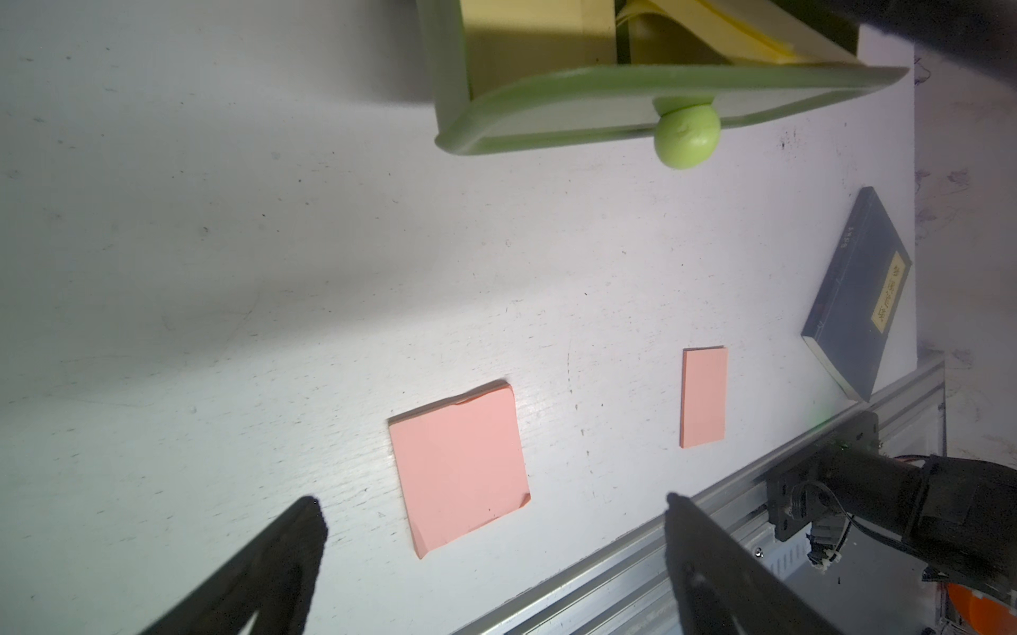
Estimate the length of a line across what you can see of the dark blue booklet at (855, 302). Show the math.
Actual size ≈ 19.5 cm
Opposite edges: (832, 376), (884, 209)
Size in pixels = √((884 − 832)² + (376 − 209)²) = 175 px
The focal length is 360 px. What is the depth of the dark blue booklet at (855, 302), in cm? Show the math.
Distance = focal length × actual size / size in pixels = 360 × 19.5 / 175 = 40.1 cm
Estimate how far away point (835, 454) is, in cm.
37.1
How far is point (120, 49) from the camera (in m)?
0.148
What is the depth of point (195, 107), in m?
0.159
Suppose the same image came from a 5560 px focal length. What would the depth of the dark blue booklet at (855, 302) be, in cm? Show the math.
Distance = focal length × actual size / size in pixels = 5560 × 19.5 / 175 = 619.5 cm
